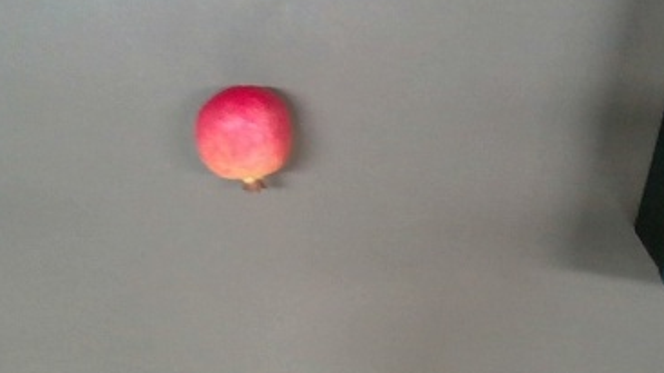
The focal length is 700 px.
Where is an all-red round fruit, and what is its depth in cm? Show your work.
Location: (246, 122)
Endpoints: (244, 86), (244, 185)
Apparent size = 185 − 86 = 99 px
Physical size ≈ 8.0 cm
Distance from the camera = focal length × physical size / apparent size = 700 × 8.0 / 99 = 56.6 cm
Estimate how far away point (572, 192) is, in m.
0.614
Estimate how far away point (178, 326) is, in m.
0.661
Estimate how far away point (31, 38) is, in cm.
60.4
